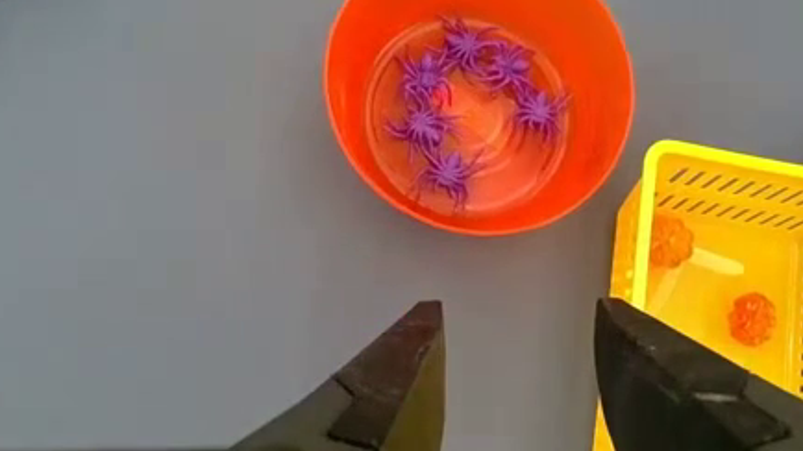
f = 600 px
distance from fingertips to the bowl seen at column 478, row 84:
7.0 inches
